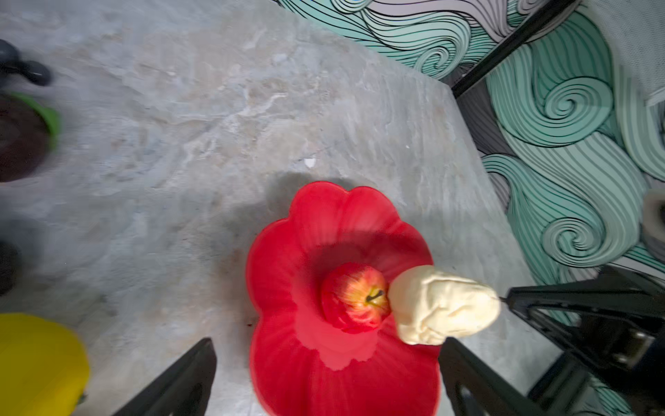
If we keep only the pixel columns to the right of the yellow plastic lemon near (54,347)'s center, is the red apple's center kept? Yes
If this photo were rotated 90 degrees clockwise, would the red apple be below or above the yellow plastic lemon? Below
